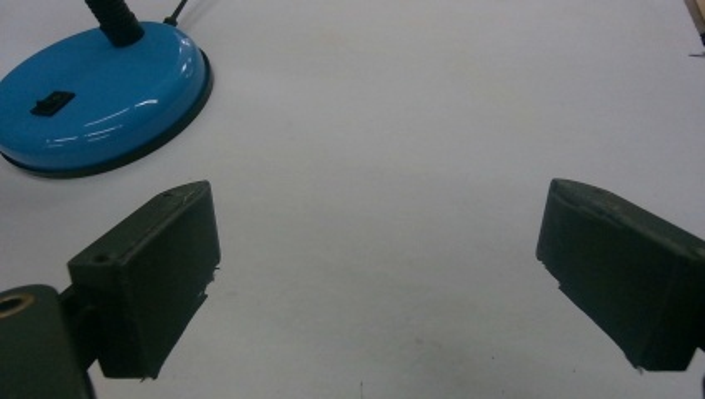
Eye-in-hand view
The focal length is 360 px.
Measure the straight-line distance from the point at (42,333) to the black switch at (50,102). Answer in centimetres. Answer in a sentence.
The distance of the point at (42,333) from the black switch at (50,102) is about 22.6 centimetres.
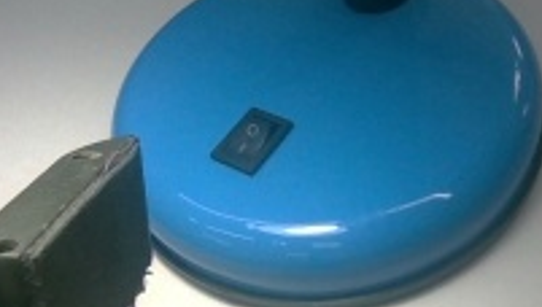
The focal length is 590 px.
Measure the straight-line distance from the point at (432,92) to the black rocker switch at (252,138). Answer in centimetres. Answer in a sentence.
The distance of the point at (432,92) from the black rocker switch at (252,138) is about 5.4 centimetres.
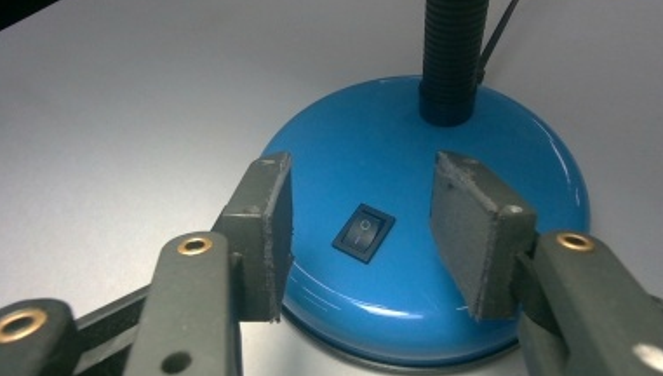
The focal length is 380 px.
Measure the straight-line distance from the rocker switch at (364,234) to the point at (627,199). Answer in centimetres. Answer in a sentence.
The distance of the rocker switch at (364,234) from the point at (627,199) is about 11.7 centimetres.
